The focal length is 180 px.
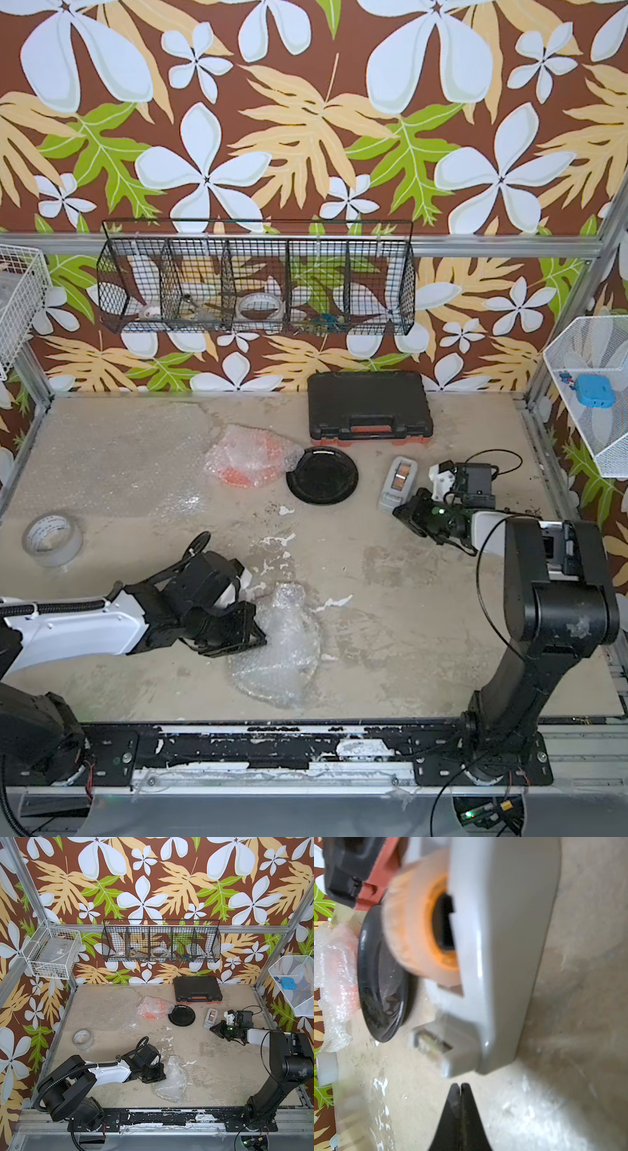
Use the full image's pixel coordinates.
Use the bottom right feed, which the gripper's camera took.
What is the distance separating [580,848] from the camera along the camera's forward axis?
8.0 centimetres

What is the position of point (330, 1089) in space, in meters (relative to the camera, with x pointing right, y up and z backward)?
(-0.564, -0.354, -0.660)

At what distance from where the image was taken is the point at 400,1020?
0.17 meters

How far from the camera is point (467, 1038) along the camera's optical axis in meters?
0.09

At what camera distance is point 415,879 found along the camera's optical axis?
60mm

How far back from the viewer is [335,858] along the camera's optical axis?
153 mm

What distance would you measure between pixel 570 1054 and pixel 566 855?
0.09 m

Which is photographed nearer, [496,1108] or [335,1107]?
[496,1108]

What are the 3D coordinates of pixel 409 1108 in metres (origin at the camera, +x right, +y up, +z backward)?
(-0.074, -0.126, -0.202)

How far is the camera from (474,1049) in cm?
8.7

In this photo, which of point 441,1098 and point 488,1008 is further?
point 441,1098

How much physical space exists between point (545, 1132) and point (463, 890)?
116 millimetres

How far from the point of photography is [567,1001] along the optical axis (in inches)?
3.39

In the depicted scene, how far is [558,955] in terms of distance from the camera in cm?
8.7

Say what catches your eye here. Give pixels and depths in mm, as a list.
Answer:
- bare black plate (381, 973): 223 mm
- grey tape dispenser (502, 945): 71 mm
- orange plate (335, 978): 230 mm

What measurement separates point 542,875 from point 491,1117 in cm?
13.3

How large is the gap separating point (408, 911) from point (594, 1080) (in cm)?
10.0
